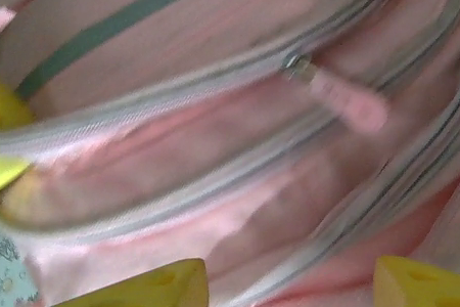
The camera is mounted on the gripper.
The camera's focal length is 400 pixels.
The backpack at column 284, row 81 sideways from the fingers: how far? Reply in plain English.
With respect to the gripper tips, the lateral displacement of the backpack at column 284, row 81 is 0.1 centimetres to the left.
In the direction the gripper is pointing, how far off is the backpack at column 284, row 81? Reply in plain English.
The along-axis distance from the fingertips to the backpack at column 284, row 81 works out to 7.5 centimetres.
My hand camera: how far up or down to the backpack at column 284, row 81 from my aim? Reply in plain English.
According to the wrist camera, the backpack at column 284, row 81 sits relative to the claw's center line at 2.2 centimetres up.
